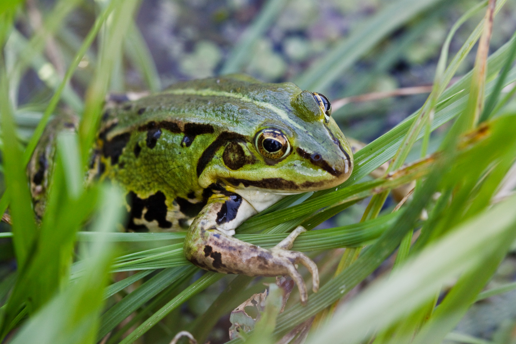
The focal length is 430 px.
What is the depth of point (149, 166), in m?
0.093
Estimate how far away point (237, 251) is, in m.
0.075
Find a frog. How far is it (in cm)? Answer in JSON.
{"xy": [216, 164], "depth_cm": 8.5}
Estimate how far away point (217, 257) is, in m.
0.076
